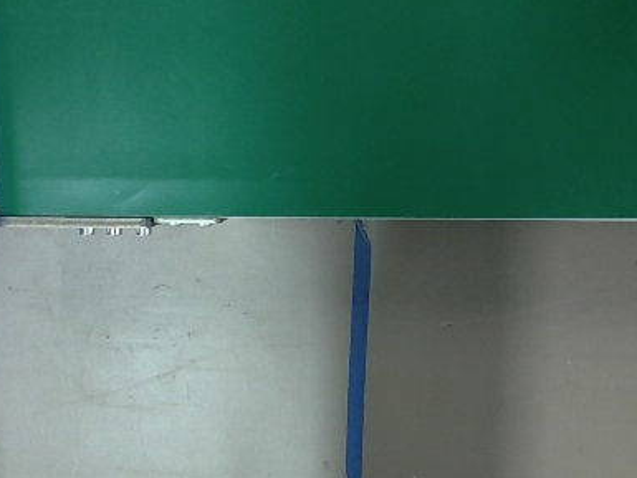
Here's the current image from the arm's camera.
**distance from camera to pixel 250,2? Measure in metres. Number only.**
0.366

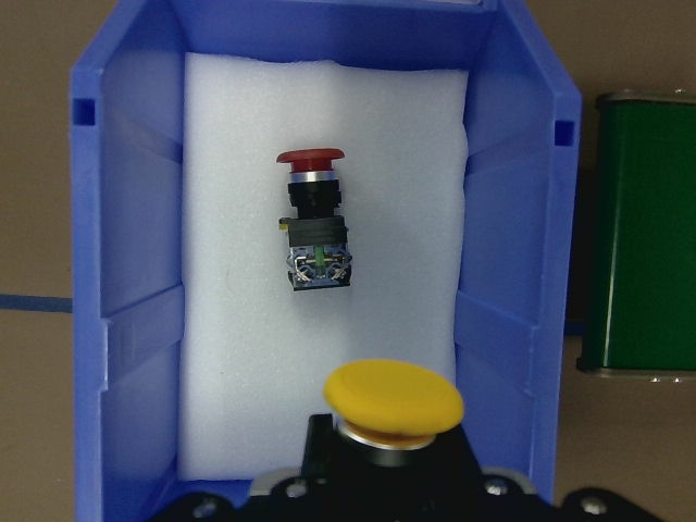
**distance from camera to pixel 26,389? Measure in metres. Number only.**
0.335

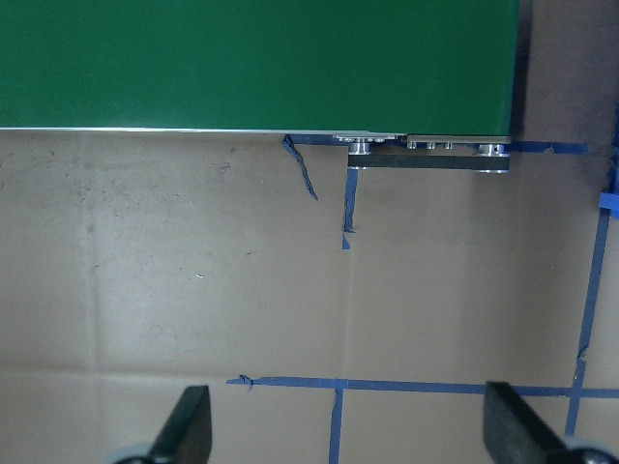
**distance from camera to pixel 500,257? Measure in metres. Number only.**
0.430

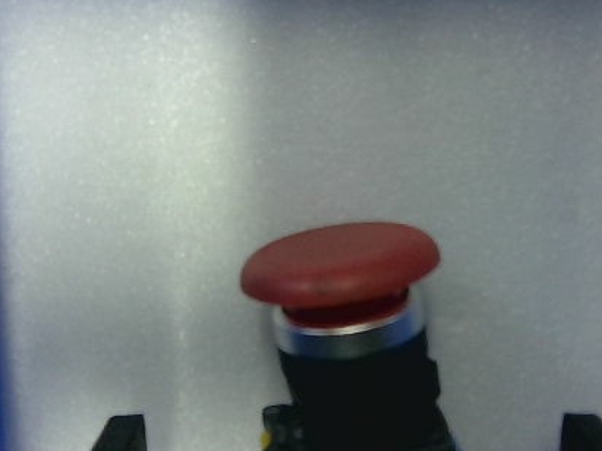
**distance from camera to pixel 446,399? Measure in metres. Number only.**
0.159

